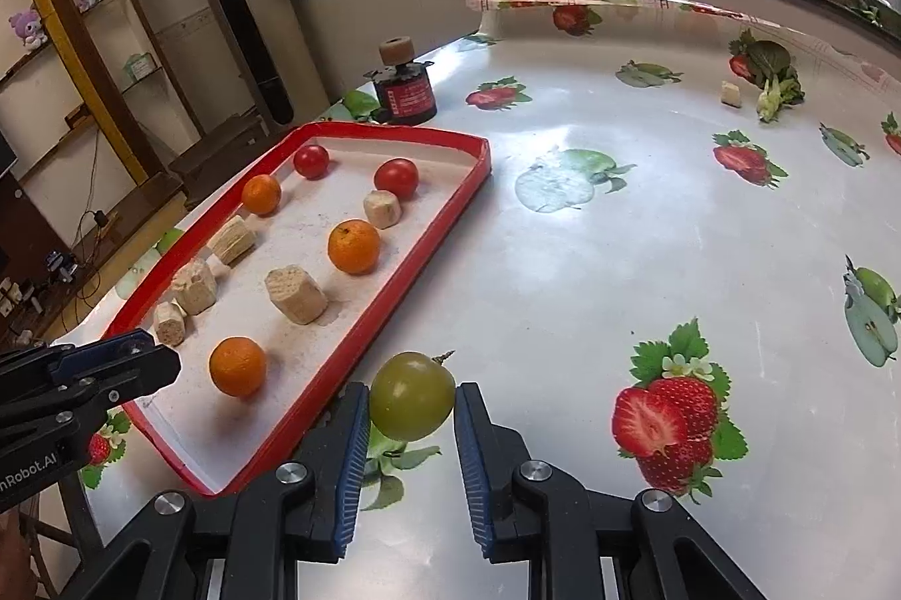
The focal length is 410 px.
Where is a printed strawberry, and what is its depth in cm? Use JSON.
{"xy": [671, 424], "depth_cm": 15.7}
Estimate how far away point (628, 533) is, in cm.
6.2
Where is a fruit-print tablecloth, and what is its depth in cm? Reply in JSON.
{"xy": [598, 231], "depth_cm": 24.5}
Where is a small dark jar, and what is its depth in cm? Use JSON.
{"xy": [405, 88], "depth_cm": 37.2}
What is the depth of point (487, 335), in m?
0.218
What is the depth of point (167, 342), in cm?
26.4
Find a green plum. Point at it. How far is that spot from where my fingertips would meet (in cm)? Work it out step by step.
Where the fingertips would meet: pixel (412, 402), depth: about 12.9 cm
Green plum: pixel (412, 395), depth: about 11.4 cm
Ahead = object depth - fingertip depth = 11.4 - 12.9 = -1.5 cm
Right of the fingertips: about 0.0 cm
Down from the fingertips: about -0.6 cm
Distance = sqrt(ahead^2 + right^2 + down^2) = sqrt((-1.5)^2 + 0.0^2 + (-0.6)^2) = 1.6 cm
